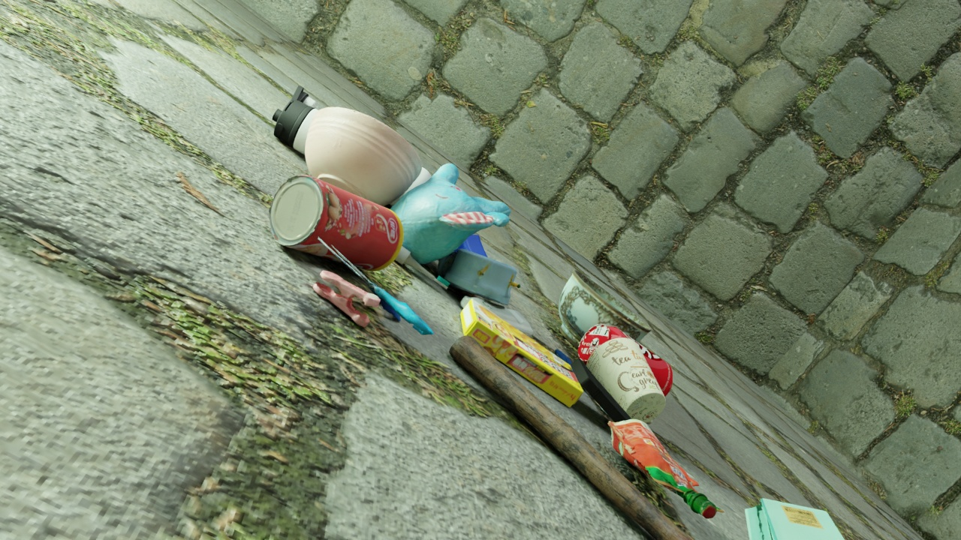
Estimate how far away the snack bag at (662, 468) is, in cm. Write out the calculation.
Endpoints: (614, 422), (711, 518)
Real size ≈ 13.4 cm
Apparent size = sqrt((711 - 614)^2 + (518 - 422)^2) = 136 px
Focal length ≈ 690 px
Depth = focal length * real size / apparent size = 690 * 13.4 / 136 = 68.0 cm
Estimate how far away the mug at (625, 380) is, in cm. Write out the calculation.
Endpoints: (600, 344), (660, 414)
Real size ≈ 12.5 cm
Apparent size = sqrt((660 - 600)^2 + (414 - 344)^2) = 92 px
Depth = focal length * real size / apparent size = 690 * 12.5 / 92 = 93.8 cm
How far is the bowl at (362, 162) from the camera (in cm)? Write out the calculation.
Endpoints: (306, 131), (416, 178)
Real size ≈ 14.9 cm
Apparent size = sqrt((416 - 306)^2 + (178 - 131)^2) = 120 px
Depth = focal length * real size / apparent size = 690 * 14.9 / 120 = 85.7 cm
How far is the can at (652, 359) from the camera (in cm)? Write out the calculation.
Endpoints: (580, 338), (673, 376)
Real size ≈ 14.9 cm
Apparent size = sqrt((673 - 580)^2 + (376 - 338)^2) = 100 px
Depth = focal length * real size / apparent size = 690 * 14.9 / 100 = 102.8 cm
